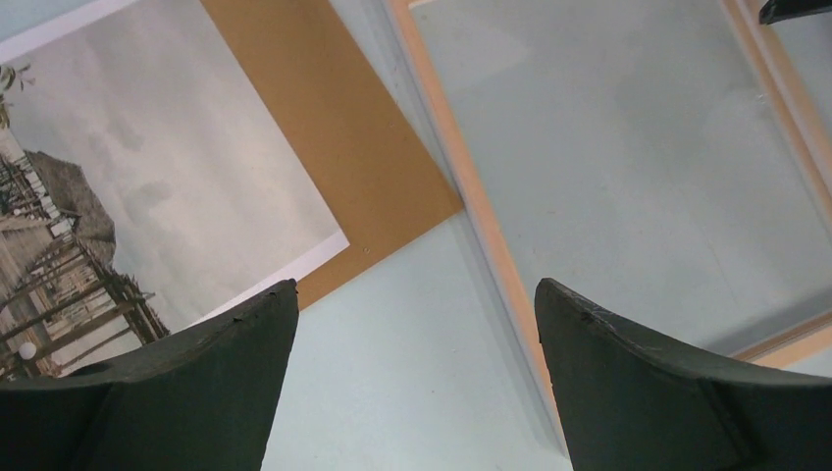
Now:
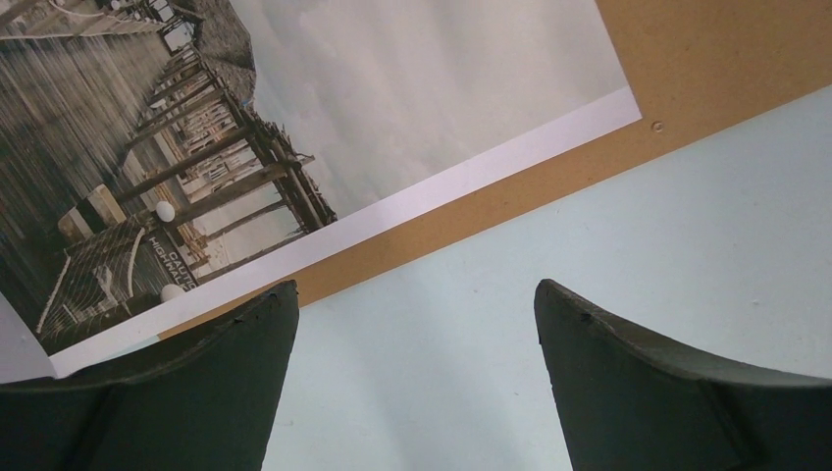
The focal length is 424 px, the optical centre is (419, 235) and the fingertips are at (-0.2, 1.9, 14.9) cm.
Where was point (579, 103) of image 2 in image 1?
[318, 241]
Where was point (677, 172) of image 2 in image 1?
[385, 275]
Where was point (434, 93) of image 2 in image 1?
[234, 245]
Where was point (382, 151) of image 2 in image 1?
[202, 284]
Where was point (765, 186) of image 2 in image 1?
[434, 278]
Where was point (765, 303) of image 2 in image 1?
[460, 350]
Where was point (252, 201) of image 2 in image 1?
[104, 331]
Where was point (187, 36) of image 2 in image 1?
[68, 226]
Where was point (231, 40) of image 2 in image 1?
[100, 226]
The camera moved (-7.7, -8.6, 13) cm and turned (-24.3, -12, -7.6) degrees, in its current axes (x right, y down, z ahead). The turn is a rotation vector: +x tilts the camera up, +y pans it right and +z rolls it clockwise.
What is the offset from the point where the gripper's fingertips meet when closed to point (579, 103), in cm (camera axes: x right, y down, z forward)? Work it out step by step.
Match in image 1: (318, 241)
Lens distortion: small
Without the rotation = (318, 241) rotated by (24.3, 12, 7.6) degrees = (417, 44)
Shift in x = 417 - 579 = -162 px
Pixels from centre = 417 - 419 = -2 px
Depth = (focal length * move right - pixels from centre * move ahead) / shift = (424 * (-7.7) - (-2) * 13) / (-162) = (-3264.8 - (-26)) / (-162) = -3238.8 / (-162) = 20.0 cm
Right of the camera = (x - centre x) * depth / focal length = (579 - 419) * 20.0 / 424 = 7.5 cm
Down from the camera = (y - centre y) * depth / focal length = (103 - 235) * 20.0 / 424 = -6.2 cm
From the fingertips = (right, down, depth) - fingertips = (7.5, -6.2, 20.0) - (-0.2, 1.9, 14.9) = (7.7, -8.1, 5.1) cm
If I closed now, would that point be between the fingertips? no
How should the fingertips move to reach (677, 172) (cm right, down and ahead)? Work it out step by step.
Match in image 1: (385, 275)
Lens distortion: small
Without the rotation = (385, 275) rotated by (24.3, 12, 7.6) degrees = (483, 90)
Shift in x = 483 - 677 = -194 px
Pixels from centre = 483 - 419 = 64 px
Depth = (focal length * move right - pixels from centre * move ahead) / shift = (424 * (-7.7) - 64 * 13) / (-194) = (-3264.8 - 832) / (-194) = -4096.8 / (-194) = 21.1 cm
Right of the camera ~ 13.0 cm
Down from the camera ~ -3.2 cm
From the fingertips = (right, down, depth) - fingertips = (13.0, -3.2, 21.1) - (-0.2, 1.9, 14.9) = (13.2, -5.1, 6.2) cm
If I closed now, would that point be between the fingertips? no
